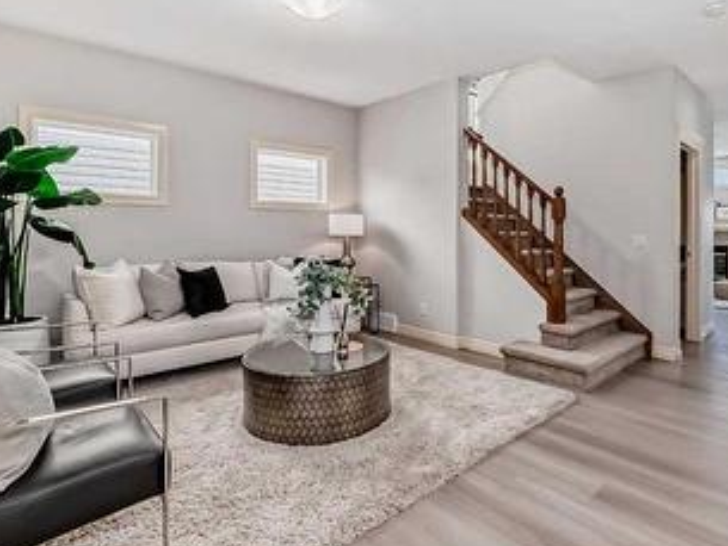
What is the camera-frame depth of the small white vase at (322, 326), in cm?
282.0
